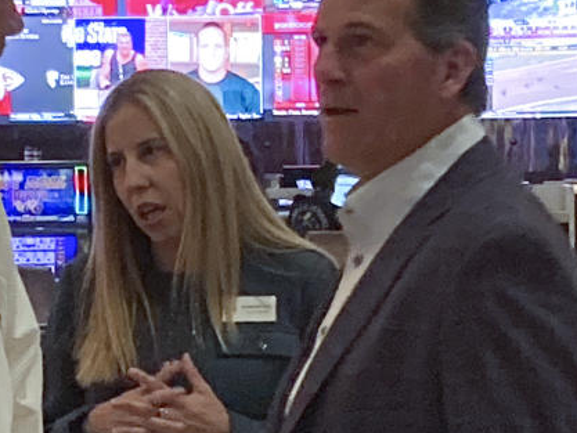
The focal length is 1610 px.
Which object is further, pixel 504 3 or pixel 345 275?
pixel 504 3

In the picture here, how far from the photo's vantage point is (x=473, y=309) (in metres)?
1.57

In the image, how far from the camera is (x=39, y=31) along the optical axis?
42.3ft

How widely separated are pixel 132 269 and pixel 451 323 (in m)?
1.00

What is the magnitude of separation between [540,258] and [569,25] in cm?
1469

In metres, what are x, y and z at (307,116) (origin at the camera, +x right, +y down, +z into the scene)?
(0.17, -0.89, 14.39)

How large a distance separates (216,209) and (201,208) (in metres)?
0.02

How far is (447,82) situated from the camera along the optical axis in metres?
1.76

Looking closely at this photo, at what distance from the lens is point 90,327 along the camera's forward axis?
2.43m

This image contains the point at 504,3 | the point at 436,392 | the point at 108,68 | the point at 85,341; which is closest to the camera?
the point at 436,392

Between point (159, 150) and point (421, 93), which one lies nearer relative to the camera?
point (421, 93)

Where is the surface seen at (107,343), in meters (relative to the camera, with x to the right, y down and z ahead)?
(-0.27, 0.19, 2.38)

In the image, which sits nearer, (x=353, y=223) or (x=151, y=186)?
(x=353, y=223)

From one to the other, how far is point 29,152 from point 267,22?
110 inches

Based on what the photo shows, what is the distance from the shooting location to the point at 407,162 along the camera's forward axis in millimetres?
1745

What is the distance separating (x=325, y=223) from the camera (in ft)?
28.8

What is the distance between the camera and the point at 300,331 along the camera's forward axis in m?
2.39

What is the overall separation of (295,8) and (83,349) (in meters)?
11.8

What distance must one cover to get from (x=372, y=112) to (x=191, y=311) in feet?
2.44

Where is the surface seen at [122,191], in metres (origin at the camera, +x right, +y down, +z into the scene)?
(-0.26, -0.04, 2.52)

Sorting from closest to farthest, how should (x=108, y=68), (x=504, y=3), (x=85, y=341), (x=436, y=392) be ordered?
(x=436, y=392)
(x=85, y=341)
(x=108, y=68)
(x=504, y=3)

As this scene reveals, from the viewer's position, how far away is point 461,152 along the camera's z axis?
1.74 meters

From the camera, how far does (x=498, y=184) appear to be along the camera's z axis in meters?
1.70
